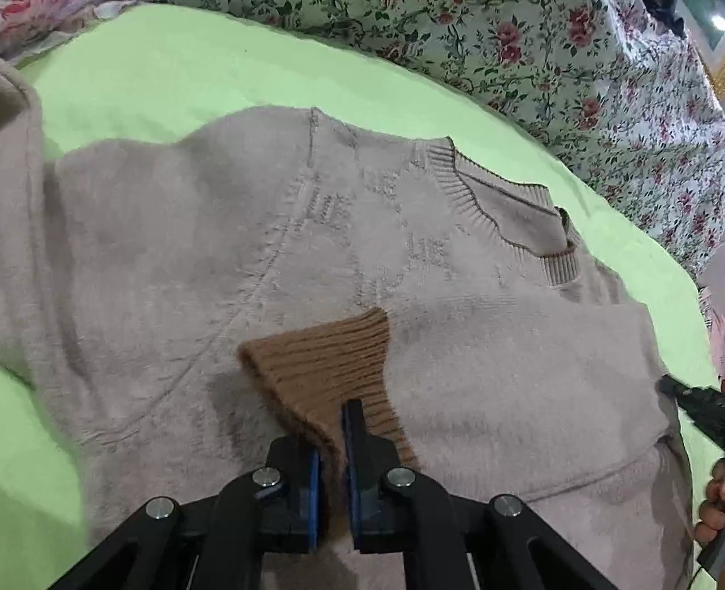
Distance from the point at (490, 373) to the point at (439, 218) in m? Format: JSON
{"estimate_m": 0.109}

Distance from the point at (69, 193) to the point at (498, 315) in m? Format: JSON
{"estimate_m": 0.257}

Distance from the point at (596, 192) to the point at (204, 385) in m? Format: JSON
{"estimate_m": 0.612}

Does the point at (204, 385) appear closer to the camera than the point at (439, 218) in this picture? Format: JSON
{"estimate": true}

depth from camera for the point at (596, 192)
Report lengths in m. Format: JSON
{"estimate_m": 0.471}

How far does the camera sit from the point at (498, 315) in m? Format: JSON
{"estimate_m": 0.215}

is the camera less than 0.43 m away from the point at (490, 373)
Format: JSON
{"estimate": true}

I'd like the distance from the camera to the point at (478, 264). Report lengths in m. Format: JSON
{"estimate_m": 0.233}

